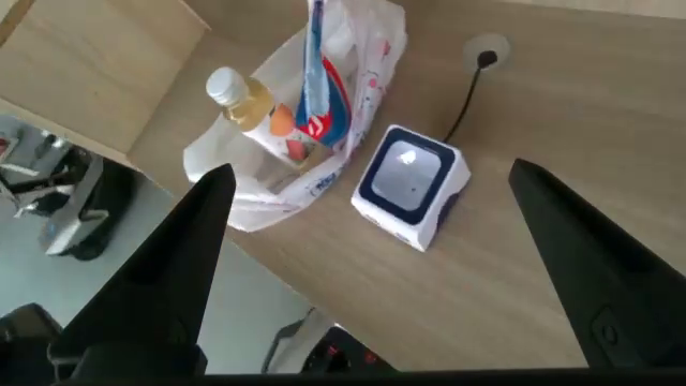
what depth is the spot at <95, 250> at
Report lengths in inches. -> About 71.5 inches.
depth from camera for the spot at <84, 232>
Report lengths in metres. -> The camera is 1.720 metres from the spot at <84, 232>.
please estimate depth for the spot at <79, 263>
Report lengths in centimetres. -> 188.8 centimetres.
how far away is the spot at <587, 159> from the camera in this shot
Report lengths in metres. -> About 0.373 metres.
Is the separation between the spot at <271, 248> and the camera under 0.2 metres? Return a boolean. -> False
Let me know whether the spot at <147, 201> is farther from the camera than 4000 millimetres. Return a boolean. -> False
